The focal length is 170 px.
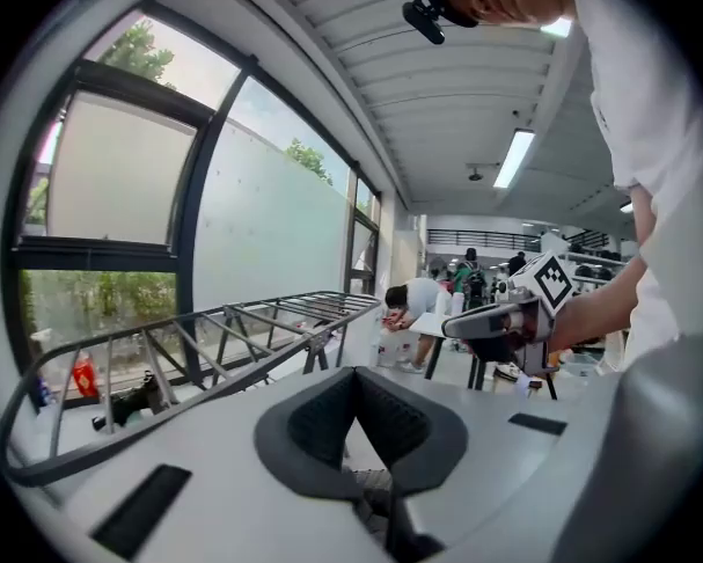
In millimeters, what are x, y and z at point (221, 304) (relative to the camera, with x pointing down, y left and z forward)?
(139, 815, 950)

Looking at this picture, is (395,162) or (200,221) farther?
(395,162)

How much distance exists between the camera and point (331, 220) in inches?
73.62

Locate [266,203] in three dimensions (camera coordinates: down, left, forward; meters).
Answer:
(-0.578, 0.622, 1.159)

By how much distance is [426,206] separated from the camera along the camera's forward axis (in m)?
3.54

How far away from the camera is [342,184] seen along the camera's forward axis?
1972 mm

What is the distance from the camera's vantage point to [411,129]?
165.3 centimetres

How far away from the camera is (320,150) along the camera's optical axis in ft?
5.09

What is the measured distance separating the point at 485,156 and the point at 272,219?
2784 mm

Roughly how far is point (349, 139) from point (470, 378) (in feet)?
8.72

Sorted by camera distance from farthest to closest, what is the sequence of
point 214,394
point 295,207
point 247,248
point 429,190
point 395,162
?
point 429,190
point 395,162
point 295,207
point 247,248
point 214,394

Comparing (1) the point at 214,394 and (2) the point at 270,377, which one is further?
(2) the point at 270,377

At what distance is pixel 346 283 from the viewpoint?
2.10 metres

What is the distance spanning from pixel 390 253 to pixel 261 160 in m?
2.19

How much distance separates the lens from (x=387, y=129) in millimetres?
1724

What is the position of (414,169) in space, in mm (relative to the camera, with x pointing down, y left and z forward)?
(-1833, -1017, 2496)

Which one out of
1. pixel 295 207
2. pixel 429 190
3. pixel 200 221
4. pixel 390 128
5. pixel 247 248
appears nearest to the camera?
pixel 200 221

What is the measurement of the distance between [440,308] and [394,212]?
1981mm

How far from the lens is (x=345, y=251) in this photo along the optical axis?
82.25 inches

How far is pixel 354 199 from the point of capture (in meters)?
2.08

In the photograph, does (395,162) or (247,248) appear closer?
(247,248)

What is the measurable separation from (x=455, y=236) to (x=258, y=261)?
7644mm

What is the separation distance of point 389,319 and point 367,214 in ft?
5.60
